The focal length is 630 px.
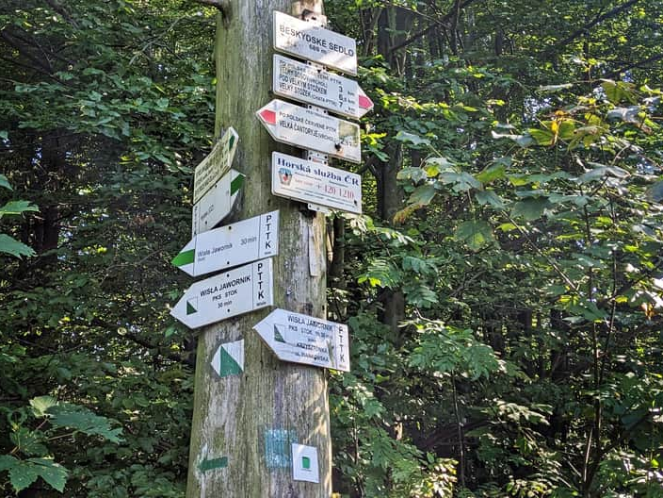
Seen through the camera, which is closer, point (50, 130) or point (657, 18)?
point (50, 130)

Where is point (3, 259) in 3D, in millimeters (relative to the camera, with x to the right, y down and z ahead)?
(-3375, 112, 6644)

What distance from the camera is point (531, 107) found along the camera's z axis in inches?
321

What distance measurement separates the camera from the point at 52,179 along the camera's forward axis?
685 cm

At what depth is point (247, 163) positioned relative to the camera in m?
2.19

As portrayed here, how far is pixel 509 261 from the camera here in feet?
19.1

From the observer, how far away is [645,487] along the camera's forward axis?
4.39 metres

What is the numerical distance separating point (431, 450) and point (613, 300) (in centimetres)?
473

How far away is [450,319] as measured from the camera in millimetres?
7498

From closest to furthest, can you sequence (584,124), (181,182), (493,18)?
(584,124) → (181,182) → (493,18)

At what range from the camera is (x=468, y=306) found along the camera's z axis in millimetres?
6929

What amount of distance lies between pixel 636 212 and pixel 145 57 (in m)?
3.73

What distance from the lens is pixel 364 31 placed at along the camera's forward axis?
7.39m

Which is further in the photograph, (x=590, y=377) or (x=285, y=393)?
(x=590, y=377)

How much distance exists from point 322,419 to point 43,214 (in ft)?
20.4

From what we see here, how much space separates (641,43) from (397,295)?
15.5 feet

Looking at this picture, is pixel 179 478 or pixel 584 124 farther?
pixel 179 478

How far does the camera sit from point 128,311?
5.76 meters

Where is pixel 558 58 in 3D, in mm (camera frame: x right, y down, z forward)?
(2780, -2319, 7678)

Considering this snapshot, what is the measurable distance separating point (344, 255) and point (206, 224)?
14.4 ft

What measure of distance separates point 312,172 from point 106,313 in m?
4.14

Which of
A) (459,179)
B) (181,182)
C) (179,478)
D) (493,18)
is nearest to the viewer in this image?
(459,179)

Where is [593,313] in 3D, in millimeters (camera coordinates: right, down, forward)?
(1579, 389, 3775)
